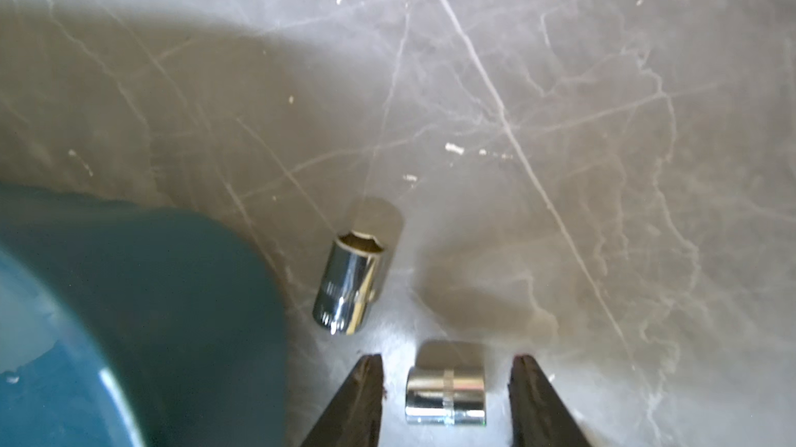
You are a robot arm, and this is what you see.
Operator: If the end effector wanted to touch the socket located at [446, 395], how should it shift along each of its own axes in cm?
Robot: The socket located at [446, 395] is 0.3 cm to the right, 2.4 cm down and 1.0 cm forward.
